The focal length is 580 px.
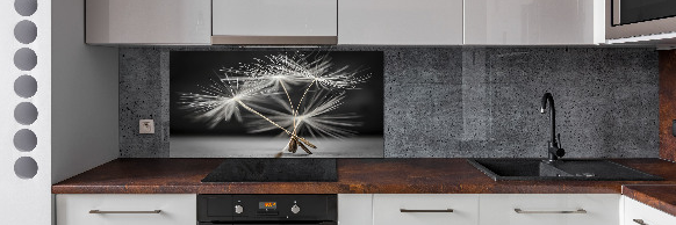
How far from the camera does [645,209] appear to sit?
1.90 metres

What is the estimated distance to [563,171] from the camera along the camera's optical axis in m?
2.51

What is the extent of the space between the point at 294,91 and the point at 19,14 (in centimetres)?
118

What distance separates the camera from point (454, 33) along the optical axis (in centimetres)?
234

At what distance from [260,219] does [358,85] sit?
0.92 m

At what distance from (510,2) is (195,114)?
1505 millimetres

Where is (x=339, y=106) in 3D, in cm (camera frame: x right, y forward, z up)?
(1, 275, 3)

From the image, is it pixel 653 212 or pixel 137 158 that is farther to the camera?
pixel 137 158

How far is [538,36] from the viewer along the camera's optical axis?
235 centimetres

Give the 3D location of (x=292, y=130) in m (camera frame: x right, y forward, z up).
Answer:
(-0.22, 2.76, -0.09)

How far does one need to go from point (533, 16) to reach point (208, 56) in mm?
1461

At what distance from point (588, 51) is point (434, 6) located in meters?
0.89

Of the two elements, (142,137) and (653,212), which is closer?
(653,212)

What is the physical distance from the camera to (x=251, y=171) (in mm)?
2375

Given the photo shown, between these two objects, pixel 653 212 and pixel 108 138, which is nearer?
pixel 653 212

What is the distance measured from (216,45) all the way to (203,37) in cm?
18

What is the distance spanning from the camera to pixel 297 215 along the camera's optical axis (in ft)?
6.75

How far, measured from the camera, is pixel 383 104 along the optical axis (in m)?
2.75

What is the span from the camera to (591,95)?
2.74 metres

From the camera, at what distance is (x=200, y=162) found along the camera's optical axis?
2615mm

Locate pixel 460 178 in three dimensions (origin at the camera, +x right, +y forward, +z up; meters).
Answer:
(0.46, 2.18, -0.25)
